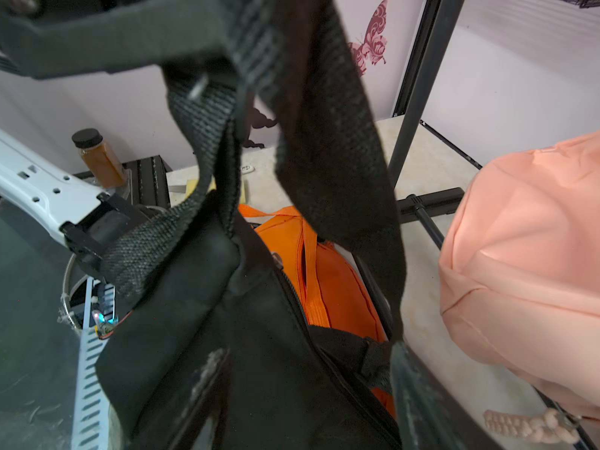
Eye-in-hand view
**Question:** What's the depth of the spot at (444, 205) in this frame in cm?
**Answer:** roughly 50.6 cm

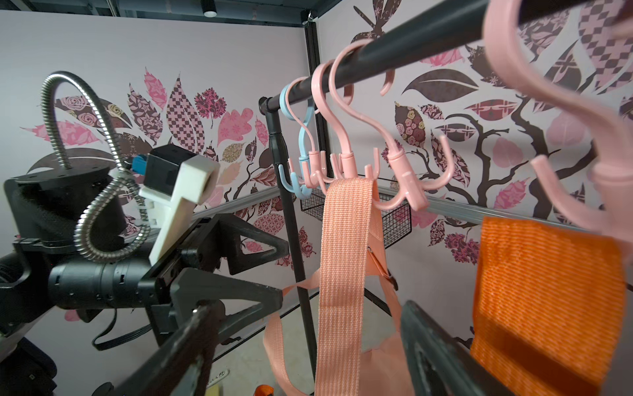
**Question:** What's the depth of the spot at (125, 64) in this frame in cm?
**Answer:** roughly 54.4 cm

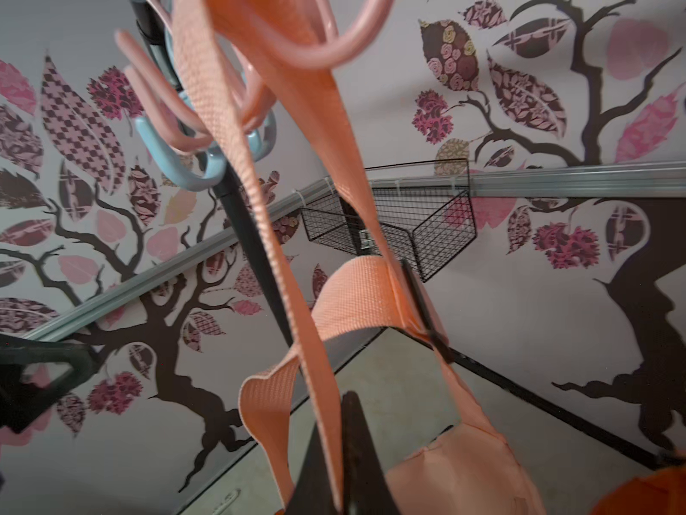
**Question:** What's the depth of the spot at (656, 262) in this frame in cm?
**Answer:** roughly 37.4 cm

